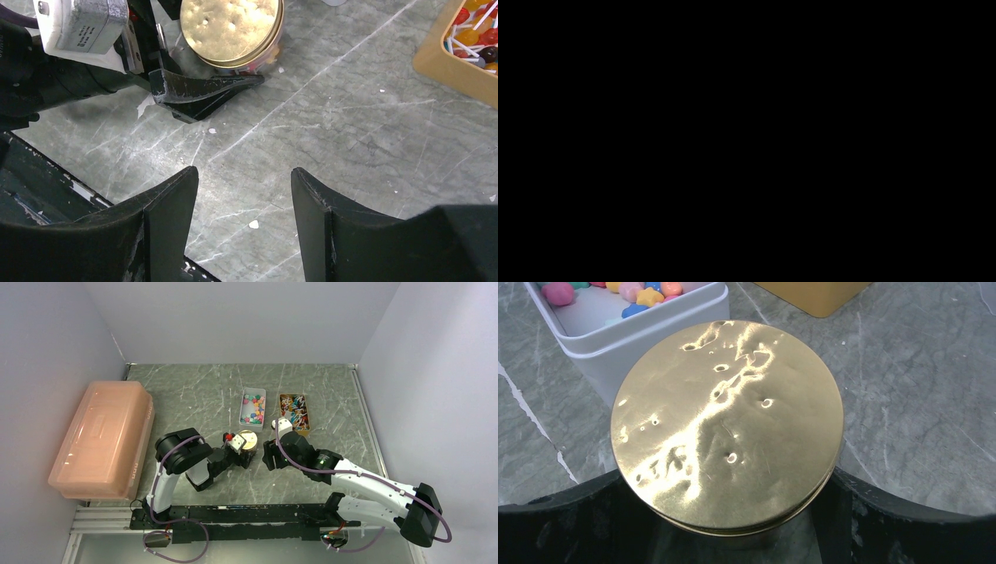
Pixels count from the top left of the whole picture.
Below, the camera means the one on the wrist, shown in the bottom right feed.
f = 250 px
If I'm looking through this camera, how far away is the gold lid at (727, 420)?
8.7 cm

